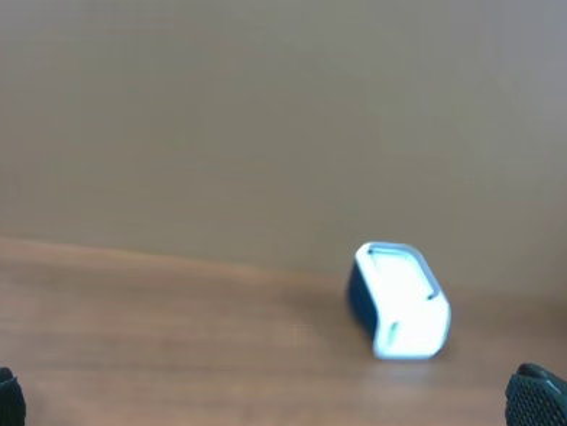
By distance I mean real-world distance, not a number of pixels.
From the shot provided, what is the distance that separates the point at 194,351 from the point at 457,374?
0.294 m

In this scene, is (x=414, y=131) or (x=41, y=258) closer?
(x=41, y=258)

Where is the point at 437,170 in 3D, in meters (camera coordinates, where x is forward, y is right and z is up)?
(0.667, 0.215, 0.059)

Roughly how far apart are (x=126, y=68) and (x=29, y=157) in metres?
0.164

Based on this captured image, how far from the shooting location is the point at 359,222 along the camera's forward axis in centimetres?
67.7

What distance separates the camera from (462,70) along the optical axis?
618 millimetres

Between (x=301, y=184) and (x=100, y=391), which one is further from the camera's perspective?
(x=301, y=184)

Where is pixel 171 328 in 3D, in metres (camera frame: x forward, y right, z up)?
(0.494, -0.120, -0.123)

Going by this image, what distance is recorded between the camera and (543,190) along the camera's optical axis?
2.324ft

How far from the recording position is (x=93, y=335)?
0.454 metres

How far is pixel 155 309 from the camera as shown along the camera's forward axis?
520 mm

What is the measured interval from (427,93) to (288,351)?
1.228 feet

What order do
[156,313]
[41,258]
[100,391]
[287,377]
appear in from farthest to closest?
[41,258] → [156,313] → [287,377] → [100,391]

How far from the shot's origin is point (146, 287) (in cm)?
55.9

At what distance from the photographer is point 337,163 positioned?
638mm

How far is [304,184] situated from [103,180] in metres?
0.263

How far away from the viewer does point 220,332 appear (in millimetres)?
505

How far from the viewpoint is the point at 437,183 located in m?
0.675

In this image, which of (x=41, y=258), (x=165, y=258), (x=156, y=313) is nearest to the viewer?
(x=156, y=313)

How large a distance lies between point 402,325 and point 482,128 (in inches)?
12.23

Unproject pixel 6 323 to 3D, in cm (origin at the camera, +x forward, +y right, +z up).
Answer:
(44.2, -27.0, -10.8)

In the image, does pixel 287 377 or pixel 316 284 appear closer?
pixel 287 377

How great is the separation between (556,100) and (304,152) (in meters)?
0.355
